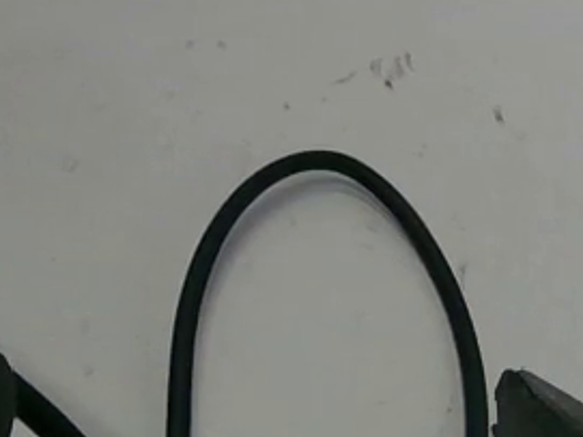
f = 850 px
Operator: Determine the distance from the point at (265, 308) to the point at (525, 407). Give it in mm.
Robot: 149
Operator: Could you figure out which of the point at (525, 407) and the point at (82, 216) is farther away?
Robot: point at (82, 216)
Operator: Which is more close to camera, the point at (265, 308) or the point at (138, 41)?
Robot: point at (265, 308)
